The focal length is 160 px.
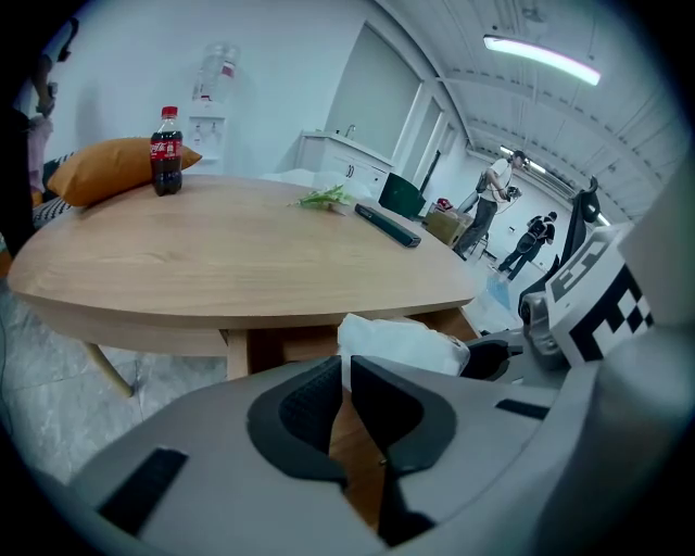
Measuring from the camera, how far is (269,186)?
14.30 inches

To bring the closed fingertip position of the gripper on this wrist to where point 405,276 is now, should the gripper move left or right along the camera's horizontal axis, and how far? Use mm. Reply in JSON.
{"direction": "right", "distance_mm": 65}

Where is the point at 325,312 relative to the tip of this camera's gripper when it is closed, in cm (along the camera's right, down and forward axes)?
(-2.4, -2.9, 0.6)

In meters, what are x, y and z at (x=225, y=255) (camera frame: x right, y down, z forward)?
(-0.109, -0.020, 0.127)

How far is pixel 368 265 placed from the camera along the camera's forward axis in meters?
0.19

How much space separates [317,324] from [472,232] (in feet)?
8.40

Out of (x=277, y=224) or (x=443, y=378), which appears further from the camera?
(x=277, y=224)

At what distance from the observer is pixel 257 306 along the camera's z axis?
101mm

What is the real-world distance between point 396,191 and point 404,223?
6.111ft

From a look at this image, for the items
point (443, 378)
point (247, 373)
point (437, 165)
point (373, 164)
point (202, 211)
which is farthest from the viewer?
point (437, 165)

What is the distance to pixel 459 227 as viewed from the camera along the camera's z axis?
2366mm

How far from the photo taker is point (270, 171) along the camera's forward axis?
135.2cm

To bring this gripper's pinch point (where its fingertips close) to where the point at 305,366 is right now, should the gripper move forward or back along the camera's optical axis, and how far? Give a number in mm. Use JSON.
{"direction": "back", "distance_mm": 26}

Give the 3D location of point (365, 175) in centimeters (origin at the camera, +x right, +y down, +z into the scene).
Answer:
(19.0, -108.0, 155.7)

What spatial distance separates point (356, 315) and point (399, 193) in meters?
2.28

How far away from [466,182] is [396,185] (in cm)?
347.6

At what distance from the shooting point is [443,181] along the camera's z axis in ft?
11.92

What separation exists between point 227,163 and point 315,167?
0.78 metres

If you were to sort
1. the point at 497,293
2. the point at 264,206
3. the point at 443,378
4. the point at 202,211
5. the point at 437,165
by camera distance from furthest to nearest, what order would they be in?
the point at 437,165 > the point at 497,293 > the point at 264,206 > the point at 202,211 > the point at 443,378

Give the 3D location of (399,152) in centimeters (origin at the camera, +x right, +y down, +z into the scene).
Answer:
(86.8, -210.7, 229.6)

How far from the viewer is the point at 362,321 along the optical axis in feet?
0.40

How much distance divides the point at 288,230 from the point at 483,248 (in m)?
4.44

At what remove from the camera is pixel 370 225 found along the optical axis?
0.32 metres

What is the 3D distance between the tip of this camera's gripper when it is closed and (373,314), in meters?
0.04

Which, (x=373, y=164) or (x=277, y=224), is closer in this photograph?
(x=277, y=224)

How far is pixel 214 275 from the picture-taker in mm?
107

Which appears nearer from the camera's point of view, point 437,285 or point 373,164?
point 437,285
